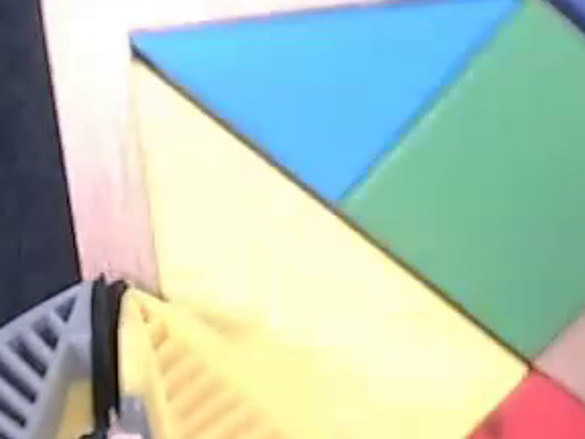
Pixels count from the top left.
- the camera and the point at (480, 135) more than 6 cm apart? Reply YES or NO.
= YES
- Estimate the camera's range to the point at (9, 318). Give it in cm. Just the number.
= 12.6
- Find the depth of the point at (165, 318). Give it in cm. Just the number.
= 11.0
